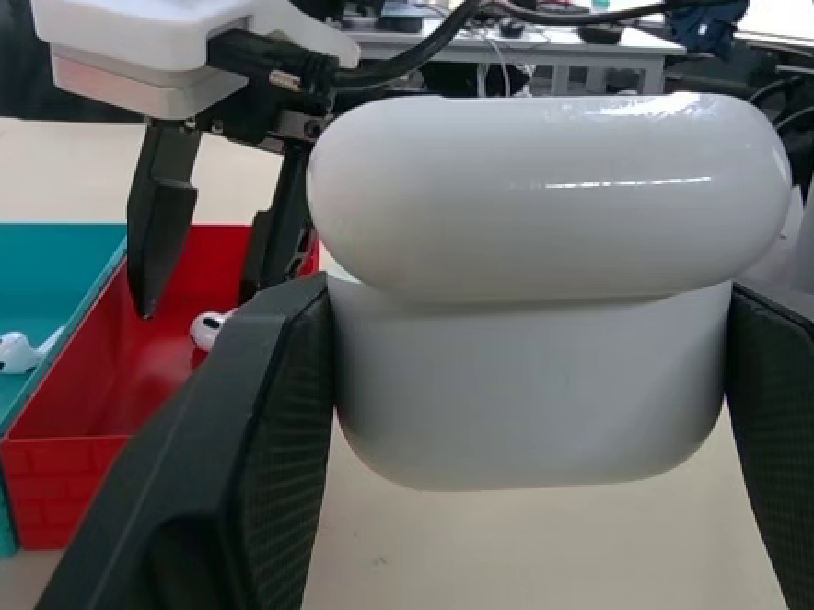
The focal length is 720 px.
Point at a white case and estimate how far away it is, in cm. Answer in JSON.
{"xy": [540, 279], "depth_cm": 7.9}
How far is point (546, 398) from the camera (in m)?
0.09
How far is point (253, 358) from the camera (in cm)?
7.5
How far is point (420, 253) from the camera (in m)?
0.08
